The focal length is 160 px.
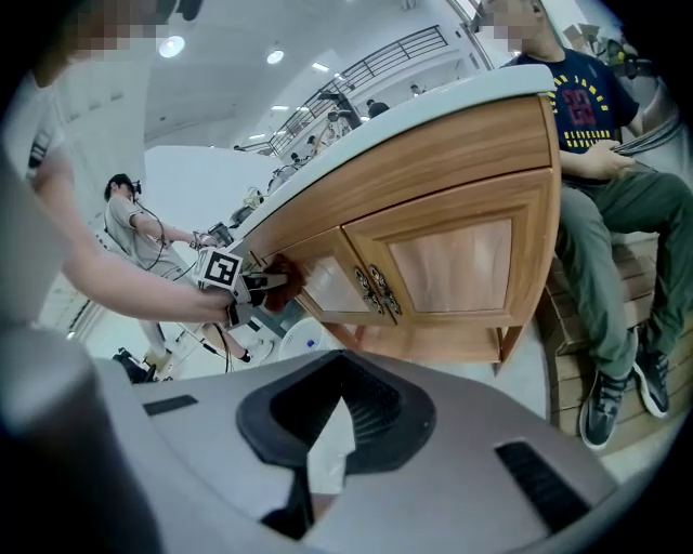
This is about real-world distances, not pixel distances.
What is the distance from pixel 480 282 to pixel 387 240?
156mm

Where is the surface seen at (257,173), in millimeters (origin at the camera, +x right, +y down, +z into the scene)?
(-2401, -2773, 3725)

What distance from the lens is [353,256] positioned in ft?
0.866

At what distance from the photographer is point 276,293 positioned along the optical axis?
377 mm

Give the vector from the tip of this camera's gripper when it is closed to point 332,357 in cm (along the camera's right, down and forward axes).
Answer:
(-0.1, -0.2, -1.1)

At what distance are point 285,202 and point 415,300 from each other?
281mm

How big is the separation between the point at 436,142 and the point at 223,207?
409.8cm

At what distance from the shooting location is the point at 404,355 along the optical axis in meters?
0.538

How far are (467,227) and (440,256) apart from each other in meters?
0.056

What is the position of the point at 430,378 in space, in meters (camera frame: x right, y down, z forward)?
(0.042, 0.051, 0.068)

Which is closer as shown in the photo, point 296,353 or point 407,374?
point 407,374

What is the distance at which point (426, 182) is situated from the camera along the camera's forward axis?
149 mm

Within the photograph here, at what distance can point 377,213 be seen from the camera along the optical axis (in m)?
0.198

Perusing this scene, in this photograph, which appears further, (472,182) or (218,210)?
(218,210)

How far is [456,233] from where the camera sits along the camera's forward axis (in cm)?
17.4

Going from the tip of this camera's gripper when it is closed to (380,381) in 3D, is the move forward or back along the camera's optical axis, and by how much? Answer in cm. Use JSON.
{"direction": "back", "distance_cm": 3.7}

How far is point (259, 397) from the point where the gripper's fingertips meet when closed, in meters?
0.060

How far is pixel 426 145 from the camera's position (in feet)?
0.405

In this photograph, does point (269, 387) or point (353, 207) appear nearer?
point (269, 387)

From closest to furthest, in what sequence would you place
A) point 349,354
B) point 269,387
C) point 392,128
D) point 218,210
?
point 269,387 → point 349,354 → point 392,128 → point 218,210

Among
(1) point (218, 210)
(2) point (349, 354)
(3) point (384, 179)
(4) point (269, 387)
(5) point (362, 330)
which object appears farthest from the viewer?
(1) point (218, 210)

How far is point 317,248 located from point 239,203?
4.077 m

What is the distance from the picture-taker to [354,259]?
266mm

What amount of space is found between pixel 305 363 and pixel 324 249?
216 millimetres

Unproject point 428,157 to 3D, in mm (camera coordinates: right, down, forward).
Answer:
(82, -116, 131)

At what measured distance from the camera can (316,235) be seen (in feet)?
0.865

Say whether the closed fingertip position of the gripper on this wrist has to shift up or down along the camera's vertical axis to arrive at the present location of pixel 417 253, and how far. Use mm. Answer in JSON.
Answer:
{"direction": "up", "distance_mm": 84}
